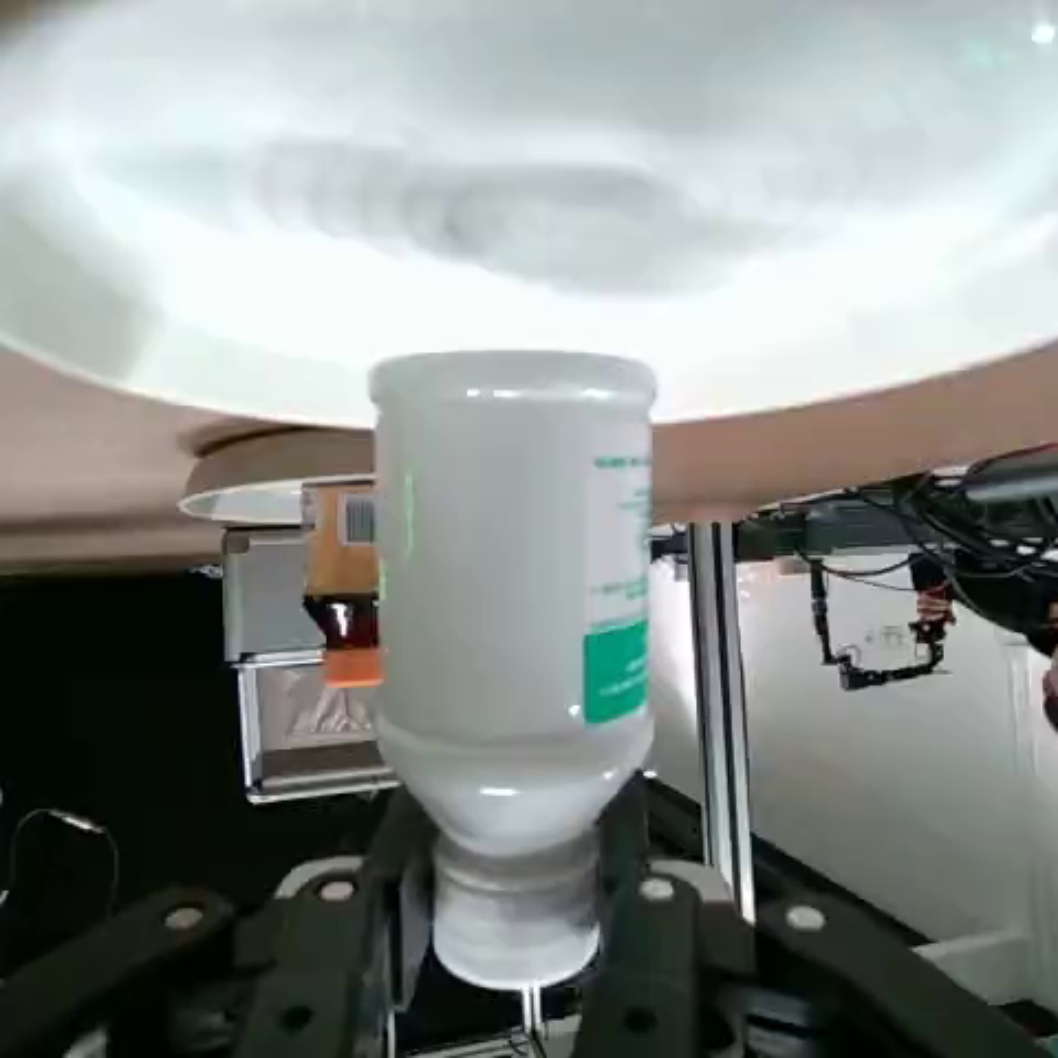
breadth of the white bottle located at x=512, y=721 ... 39 millimetres.
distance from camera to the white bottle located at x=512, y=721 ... 119 millimetres.
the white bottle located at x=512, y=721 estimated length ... 97 millimetres.
